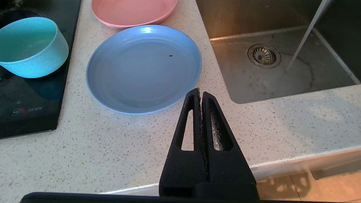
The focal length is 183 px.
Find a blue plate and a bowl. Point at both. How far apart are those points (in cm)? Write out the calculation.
Blue plate: pixel (143, 68), depth ≈ 34.6 cm
Bowl: pixel (31, 46), depth ≈ 36.0 cm
Offset across the image ≈ 23.3 cm
Depth offset = 36.0 - 34.6 = 1.4 cm
Distance = √(offset across the image² + depth offset²) = √(23.3² + 1.4²) = 23.3 cm
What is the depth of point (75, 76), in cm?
34.4
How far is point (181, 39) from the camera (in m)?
0.35
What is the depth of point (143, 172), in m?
0.26
